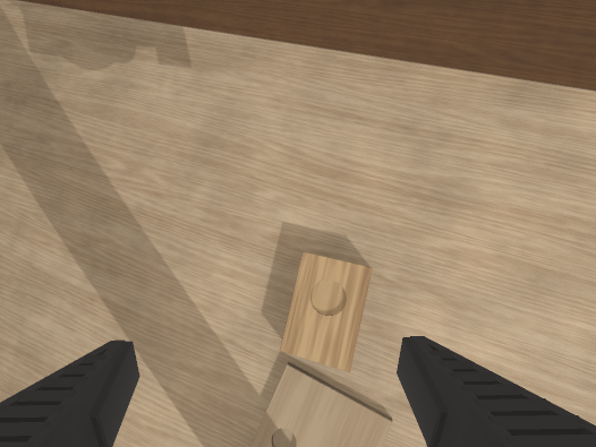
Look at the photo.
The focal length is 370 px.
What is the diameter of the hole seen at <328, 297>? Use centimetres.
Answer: 2.7
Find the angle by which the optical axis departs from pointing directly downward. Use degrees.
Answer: 13
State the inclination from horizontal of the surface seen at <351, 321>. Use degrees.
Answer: 0
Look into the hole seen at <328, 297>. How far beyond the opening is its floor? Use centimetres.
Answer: 0.3
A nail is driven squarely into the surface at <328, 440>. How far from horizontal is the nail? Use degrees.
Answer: 90
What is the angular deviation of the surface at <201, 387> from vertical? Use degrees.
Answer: 90
